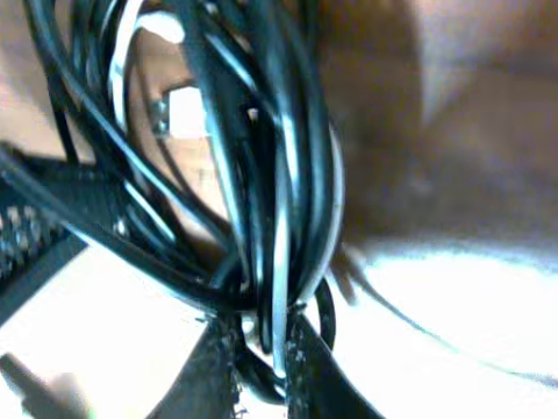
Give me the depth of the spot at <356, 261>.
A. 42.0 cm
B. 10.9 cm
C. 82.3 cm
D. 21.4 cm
B.
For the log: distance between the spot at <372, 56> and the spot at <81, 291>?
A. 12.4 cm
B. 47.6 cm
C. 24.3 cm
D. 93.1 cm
C.
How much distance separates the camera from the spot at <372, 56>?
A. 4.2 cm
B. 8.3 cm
B.
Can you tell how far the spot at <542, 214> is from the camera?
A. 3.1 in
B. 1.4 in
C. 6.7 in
A.
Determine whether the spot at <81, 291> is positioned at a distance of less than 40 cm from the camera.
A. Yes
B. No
A.
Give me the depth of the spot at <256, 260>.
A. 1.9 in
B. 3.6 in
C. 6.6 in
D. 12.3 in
B.
